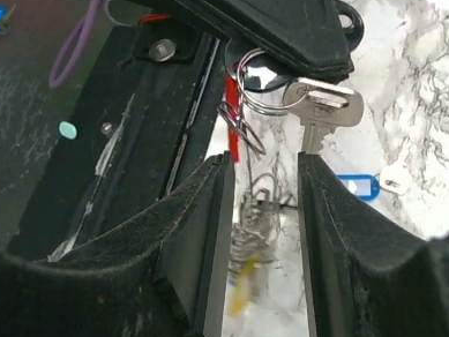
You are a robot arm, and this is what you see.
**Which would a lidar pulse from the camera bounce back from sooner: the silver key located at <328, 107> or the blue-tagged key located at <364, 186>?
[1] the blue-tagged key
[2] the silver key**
[2] the silver key

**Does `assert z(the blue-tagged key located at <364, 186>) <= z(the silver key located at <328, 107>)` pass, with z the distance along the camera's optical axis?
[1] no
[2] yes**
[1] no

